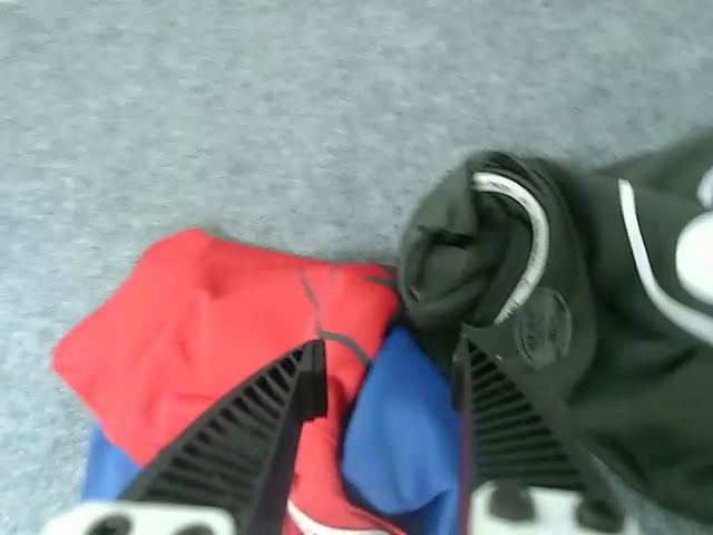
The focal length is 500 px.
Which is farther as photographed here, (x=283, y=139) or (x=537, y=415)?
(x=283, y=139)

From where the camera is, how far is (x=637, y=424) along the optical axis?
216mm

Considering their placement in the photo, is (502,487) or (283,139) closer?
(502,487)

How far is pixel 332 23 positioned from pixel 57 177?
0.223 metres

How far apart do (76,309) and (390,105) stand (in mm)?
241

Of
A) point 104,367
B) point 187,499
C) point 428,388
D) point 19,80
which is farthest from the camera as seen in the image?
point 19,80

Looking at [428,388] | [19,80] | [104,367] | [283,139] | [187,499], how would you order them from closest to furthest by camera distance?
[187,499] → [428,388] → [104,367] → [283,139] → [19,80]

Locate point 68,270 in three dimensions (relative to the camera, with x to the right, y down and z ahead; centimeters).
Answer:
(-19.1, 0.1, 33.7)

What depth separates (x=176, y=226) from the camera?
1.076ft

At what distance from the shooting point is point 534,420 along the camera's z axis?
98 mm

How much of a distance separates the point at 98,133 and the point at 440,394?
30.7cm

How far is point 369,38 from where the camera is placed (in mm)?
336

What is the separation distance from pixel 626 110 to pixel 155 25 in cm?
33.3

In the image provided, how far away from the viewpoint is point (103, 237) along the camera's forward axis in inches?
13.32

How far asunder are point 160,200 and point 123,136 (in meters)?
0.063

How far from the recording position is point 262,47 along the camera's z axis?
35.3 cm

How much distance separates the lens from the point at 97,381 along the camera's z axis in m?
0.281

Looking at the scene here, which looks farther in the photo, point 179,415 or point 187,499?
point 179,415

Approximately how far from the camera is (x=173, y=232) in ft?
1.075

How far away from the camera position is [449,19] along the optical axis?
32.7 cm

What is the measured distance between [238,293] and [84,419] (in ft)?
0.448

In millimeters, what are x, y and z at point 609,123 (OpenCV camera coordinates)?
(144, -82, 285)

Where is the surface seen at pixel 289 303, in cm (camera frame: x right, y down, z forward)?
(-3.2, 1.7, 24.7)
